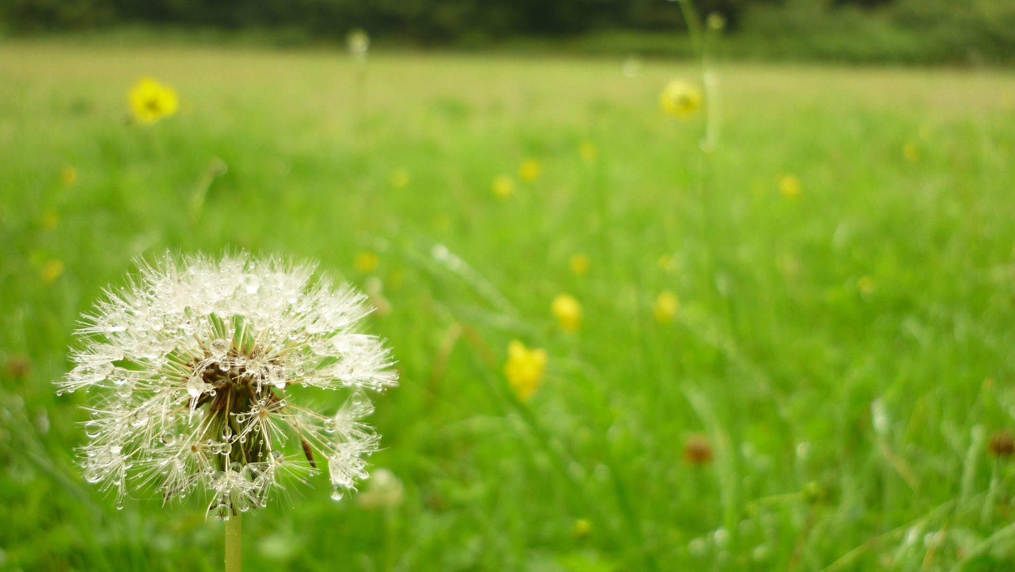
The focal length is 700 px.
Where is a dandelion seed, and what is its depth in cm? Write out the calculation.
Location: (224, 381)
Edges: (60, 391), (389, 366)
Size in pixels = sqrt((389 - 60)**2 + (391 - 366)**2) = 330 px
Actual size ~ 4.8 cm
Distance = focal length * actual size / size in pixels = 700 * 4.8 / 330 = 10.2 cm
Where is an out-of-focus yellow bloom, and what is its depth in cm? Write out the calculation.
Location: (524, 369)
Edges: (521, 342), (526, 401)
Size in pixels = sqrt((526 - 521)**2 + (401 - 342)**2) = 59 px
Actual size ~ 1.8 cm
Distance = focal length * actual size / size in pixels = 700 * 1.8 / 59 = 21.4 cm
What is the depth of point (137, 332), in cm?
10.3
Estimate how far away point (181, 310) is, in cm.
10.2
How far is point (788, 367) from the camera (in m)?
0.264
